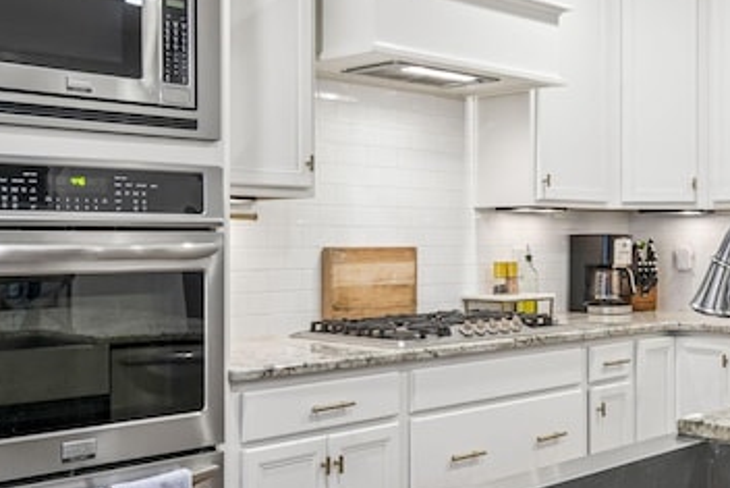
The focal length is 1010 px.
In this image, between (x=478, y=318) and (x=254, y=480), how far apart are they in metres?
1.29

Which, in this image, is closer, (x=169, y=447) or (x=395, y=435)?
(x=169, y=447)

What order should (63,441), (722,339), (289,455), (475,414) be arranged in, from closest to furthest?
(63,441) < (289,455) < (475,414) < (722,339)

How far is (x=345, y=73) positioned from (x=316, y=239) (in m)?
0.63

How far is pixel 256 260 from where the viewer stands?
11.9 ft

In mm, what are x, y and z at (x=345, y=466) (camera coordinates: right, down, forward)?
(-56, 656, 2995)

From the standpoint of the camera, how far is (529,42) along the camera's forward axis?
3842mm

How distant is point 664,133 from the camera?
14.7 ft

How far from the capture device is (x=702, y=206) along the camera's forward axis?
447 centimetres

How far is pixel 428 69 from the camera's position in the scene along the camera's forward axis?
3.62m

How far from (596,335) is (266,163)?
1.47 metres

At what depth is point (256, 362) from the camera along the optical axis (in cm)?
289

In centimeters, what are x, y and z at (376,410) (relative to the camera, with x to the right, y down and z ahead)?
(4, 50, 307)

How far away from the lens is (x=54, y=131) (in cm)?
236

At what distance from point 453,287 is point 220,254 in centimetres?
188

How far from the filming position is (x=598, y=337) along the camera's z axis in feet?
12.6

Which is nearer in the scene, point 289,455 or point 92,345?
point 92,345

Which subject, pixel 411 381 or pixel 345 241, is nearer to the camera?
pixel 411 381

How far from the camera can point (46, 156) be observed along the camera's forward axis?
2329mm

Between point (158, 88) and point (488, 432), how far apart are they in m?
1.63

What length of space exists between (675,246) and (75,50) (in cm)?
333

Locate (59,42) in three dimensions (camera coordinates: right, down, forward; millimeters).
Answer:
(-700, -462, 2385)

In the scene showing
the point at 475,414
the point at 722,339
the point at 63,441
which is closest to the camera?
the point at 63,441
